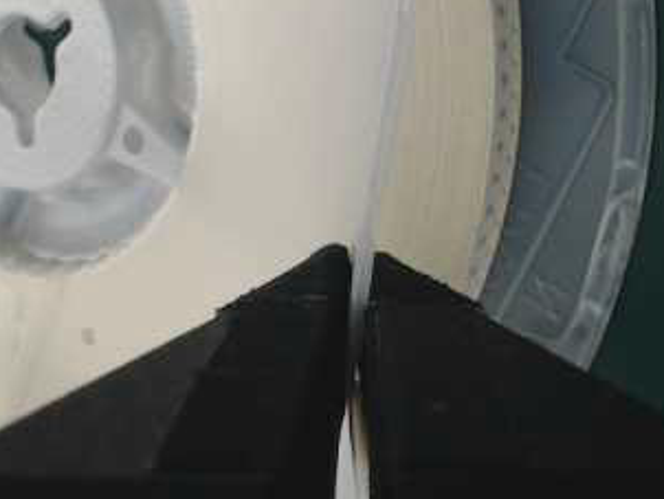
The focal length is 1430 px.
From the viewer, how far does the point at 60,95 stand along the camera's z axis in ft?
0.664

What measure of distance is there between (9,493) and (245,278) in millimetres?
104

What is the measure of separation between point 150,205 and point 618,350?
7.1 centimetres

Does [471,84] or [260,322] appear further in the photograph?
[471,84]

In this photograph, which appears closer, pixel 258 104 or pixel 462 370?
pixel 462 370

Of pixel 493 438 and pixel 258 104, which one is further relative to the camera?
pixel 258 104

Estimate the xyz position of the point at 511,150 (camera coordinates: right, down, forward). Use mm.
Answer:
(21, -12, 168)

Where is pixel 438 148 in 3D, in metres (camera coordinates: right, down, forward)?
(0.013, -0.012, 0.172)

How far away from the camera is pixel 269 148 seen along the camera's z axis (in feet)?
0.603

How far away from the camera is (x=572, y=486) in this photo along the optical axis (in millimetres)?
84

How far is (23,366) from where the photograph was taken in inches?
8.48

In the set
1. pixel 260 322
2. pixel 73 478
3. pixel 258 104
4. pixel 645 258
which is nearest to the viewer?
pixel 73 478

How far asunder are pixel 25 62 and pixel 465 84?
0.237 ft

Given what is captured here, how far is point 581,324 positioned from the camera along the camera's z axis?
16.8cm

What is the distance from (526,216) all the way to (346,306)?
43 mm

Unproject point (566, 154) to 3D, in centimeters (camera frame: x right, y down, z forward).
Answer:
(2.7, -1.1, 16.5)

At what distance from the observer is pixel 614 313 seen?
0.543ft

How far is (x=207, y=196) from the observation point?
0.627ft

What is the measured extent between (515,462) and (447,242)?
0.085m

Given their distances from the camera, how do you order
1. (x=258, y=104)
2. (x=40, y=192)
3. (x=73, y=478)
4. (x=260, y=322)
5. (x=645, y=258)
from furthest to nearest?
(x=40, y=192)
(x=258, y=104)
(x=645, y=258)
(x=260, y=322)
(x=73, y=478)

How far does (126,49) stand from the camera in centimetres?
19.6

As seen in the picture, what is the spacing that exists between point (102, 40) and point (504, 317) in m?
0.068

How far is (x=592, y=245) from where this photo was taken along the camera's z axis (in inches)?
6.50
